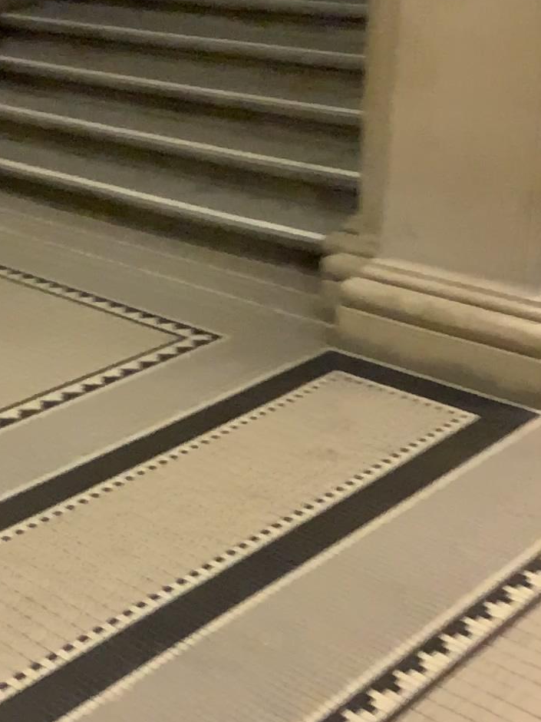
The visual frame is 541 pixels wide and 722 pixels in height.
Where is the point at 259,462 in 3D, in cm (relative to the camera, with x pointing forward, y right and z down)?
(314, -3, 26)

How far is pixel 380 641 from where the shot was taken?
2419 mm

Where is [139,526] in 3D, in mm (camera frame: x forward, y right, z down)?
(2840, -307, 385)

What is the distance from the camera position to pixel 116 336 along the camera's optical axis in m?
3.96

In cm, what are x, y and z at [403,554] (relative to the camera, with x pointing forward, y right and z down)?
(274, 29, 43)

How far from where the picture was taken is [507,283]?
3.55 metres

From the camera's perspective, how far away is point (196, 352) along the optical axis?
3836mm

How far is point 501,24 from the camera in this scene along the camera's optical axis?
10.9 ft

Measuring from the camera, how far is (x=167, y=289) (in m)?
4.40

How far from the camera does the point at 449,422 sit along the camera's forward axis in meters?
3.38

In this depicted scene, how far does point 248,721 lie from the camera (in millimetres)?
2190

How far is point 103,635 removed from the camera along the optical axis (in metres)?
2.43
